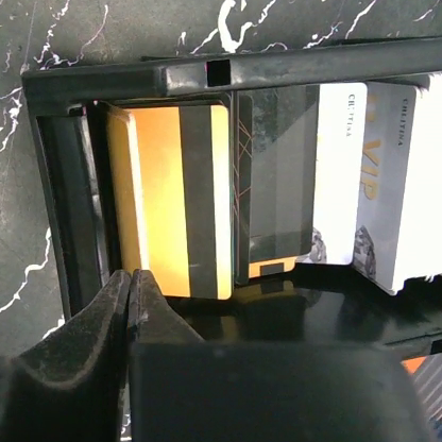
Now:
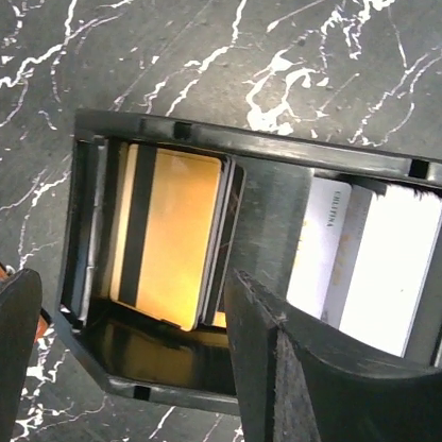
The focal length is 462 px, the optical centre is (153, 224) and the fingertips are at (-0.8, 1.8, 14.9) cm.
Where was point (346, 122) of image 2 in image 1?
[28, 35]
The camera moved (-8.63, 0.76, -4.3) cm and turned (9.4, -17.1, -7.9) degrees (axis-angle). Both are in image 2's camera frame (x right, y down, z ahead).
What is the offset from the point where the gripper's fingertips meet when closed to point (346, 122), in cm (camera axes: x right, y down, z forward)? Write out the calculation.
In image 1: (28, 35)
Lens distortion: small
Corrected for the turn = (28, 35) rotated by (-9.4, 17.1, 7.9) degrees = (191, 118)
Parallax in x = 191 - 346 = -155 px
Pixels from centre = 191 - 153 = 38 px
Depth = (focal length * move right - pixels from centre * move ahead) / parallax = (462 * (-8.63) - 38 * (-4.3)) / (-155) = (-3987.06 - (-163.4)) / (-155) = -3823.66 / (-155) = 24.7 cm
Right of the camera = (x - centre x) * depth / focal length = (346 - 153) * 24.7 / 462 = 10.3 cm
Down from the camera = (y - centre y) * depth / focal length = (122 - 224) * 24.7 / 462 = -5.5 cm
From the fingertips = (right, down, depth) - fingertips = (10.3, -5.5, 24.7) - (-0.8, 1.8, 14.9) = (11.1, -7.3, 9.8) cm
Between the fingers? no
